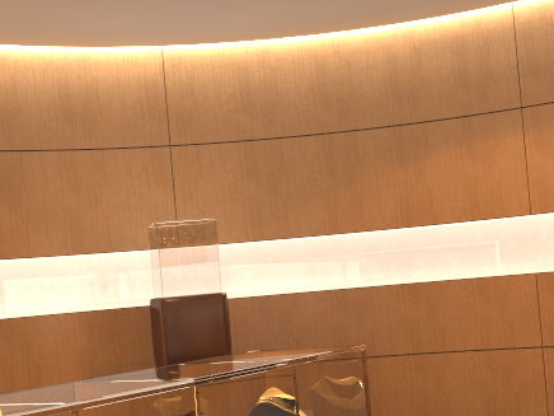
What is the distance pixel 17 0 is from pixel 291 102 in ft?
7.78

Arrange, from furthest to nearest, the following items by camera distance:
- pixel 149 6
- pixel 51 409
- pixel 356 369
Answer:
pixel 149 6
pixel 356 369
pixel 51 409

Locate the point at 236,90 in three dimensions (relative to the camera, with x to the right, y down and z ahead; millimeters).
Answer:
(-294, -859, 8389)

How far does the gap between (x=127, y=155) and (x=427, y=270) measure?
2.32 m

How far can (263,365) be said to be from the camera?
13.9 feet

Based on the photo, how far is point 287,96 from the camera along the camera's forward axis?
8.39 m

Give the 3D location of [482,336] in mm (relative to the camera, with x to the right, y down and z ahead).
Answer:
(1459, 913, 7949)

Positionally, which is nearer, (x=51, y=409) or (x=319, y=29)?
(x=51, y=409)

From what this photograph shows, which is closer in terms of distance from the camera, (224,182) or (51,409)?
(51,409)

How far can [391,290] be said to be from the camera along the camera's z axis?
818 centimetres

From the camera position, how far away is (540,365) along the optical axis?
774cm

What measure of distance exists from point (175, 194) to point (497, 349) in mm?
2573

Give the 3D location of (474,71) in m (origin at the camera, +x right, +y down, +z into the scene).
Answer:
(1.40, -0.96, 8.03)

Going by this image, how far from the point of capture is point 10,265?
7766mm

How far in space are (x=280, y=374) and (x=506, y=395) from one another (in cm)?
393

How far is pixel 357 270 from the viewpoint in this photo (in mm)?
8255

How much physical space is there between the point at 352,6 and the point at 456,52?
97cm

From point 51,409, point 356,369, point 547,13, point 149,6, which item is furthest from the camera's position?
point 547,13

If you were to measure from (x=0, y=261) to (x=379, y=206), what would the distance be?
271 cm

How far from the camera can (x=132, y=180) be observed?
8.20 meters

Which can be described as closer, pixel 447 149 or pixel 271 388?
pixel 271 388

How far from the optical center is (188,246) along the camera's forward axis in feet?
24.4

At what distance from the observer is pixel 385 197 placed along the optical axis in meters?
8.23
